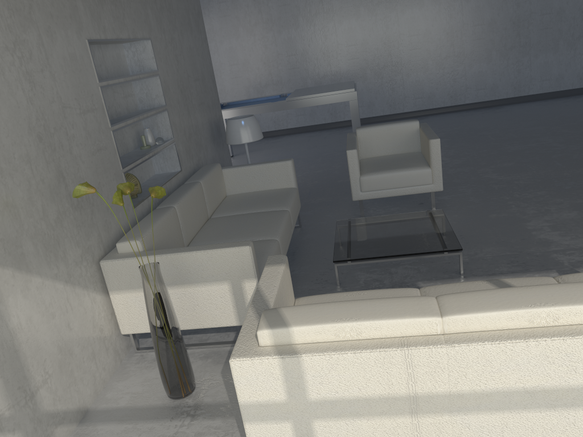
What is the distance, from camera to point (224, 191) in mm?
4203

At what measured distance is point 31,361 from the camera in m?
2.05

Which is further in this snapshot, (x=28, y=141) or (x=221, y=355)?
(x=221, y=355)

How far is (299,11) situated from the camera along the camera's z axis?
322 inches

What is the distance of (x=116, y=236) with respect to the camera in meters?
2.84

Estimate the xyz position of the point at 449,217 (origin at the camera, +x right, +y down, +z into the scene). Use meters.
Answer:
(1.25, -0.01, 4.00)

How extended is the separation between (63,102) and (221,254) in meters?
1.07

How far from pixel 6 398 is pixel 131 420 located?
0.57 meters

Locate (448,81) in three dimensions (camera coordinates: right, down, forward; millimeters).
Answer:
(2582, -2246, 8282)

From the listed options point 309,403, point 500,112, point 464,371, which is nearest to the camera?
point 464,371

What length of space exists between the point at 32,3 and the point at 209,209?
1.81 meters

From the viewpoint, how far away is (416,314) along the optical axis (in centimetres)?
153

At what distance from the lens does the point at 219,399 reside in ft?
7.62

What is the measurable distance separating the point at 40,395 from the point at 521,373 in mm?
1835

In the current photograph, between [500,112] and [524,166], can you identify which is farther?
[500,112]

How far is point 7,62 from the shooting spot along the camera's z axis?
2.11 meters

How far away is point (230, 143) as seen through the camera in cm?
457

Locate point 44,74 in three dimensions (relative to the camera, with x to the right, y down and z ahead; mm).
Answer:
(-1148, -671, 2349)

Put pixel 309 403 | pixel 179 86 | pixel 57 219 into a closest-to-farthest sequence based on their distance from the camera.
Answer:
pixel 309 403 → pixel 57 219 → pixel 179 86

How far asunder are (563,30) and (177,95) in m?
6.68

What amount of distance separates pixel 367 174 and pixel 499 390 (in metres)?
2.83

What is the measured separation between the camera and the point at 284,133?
887 cm

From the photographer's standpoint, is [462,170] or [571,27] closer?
[462,170]
